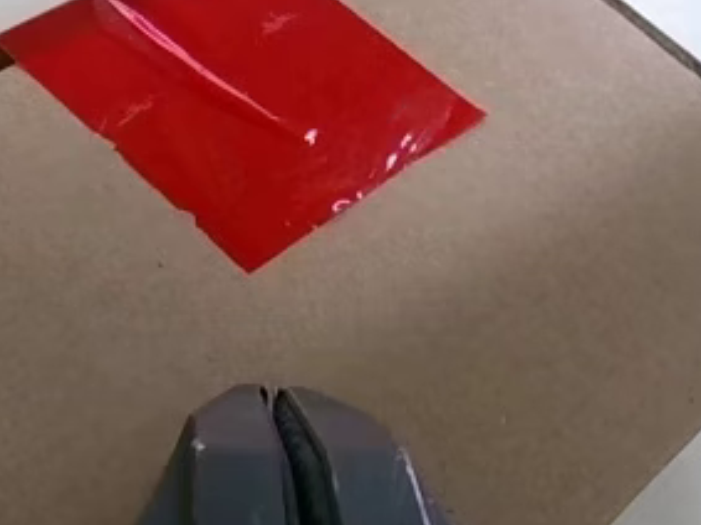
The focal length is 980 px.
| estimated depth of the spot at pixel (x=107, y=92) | 12.3 cm. |
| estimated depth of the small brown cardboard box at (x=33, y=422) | 9.6 cm. |
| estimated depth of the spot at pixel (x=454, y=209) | 12.7 cm. |
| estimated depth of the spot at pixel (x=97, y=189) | 11.4 cm. |
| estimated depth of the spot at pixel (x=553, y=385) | 11.5 cm. |
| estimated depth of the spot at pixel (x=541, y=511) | 10.7 cm. |
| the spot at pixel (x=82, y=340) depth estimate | 10.3 cm. |
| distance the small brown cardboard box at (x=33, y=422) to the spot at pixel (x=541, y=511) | 5.5 cm. |
